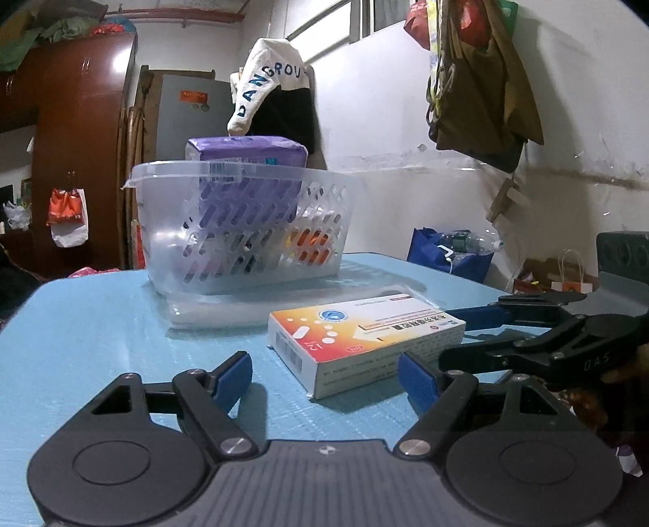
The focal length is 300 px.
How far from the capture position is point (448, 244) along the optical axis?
33.08 inches

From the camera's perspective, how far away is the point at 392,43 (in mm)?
924

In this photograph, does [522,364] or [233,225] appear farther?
[233,225]

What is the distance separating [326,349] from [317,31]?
1884 millimetres

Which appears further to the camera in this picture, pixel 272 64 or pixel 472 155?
pixel 272 64

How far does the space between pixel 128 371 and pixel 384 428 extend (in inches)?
5.92

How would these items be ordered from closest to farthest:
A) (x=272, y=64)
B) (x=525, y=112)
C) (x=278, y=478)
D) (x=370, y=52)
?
(x=278, y=478) < (x=525, y=112) < (x=370, y=52) < (x=272, y=64)

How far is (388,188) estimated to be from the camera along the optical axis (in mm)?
1111

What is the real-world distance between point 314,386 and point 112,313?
20.9 cm

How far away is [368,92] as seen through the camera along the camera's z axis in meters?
1.10

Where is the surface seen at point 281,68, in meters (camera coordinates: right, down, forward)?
(-0.226, -1.142, 1.258)

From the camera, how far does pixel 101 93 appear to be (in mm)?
1480

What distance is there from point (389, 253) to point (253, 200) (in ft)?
3.06

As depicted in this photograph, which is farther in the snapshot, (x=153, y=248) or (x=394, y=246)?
(x=394, y=246)

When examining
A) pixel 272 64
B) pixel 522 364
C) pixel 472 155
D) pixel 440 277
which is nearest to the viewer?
pixel 522 364

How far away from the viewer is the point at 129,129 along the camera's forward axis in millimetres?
1995

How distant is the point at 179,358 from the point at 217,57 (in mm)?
3394

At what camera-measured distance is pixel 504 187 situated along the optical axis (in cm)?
68.9

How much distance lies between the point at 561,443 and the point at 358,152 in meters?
1.33

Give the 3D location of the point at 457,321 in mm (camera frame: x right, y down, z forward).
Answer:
(90, 23, 192)

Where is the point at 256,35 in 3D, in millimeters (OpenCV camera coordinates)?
(-600, -2239, 1926)

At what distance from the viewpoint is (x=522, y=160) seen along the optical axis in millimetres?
661

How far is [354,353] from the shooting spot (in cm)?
15.1
